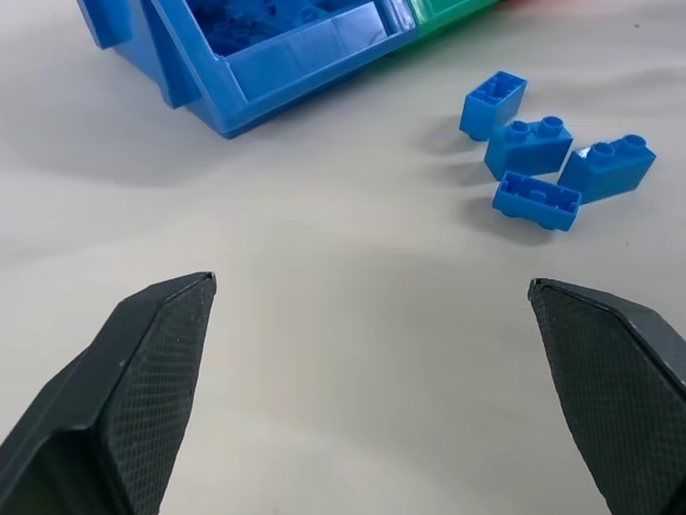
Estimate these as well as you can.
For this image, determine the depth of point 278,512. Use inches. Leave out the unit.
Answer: 5
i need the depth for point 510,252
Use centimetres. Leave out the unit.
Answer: 18
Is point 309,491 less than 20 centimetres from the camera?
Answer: yep
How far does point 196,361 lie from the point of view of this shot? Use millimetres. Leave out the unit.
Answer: 89
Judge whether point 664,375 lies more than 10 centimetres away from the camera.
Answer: nope
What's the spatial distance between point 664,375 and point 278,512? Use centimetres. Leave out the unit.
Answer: 9
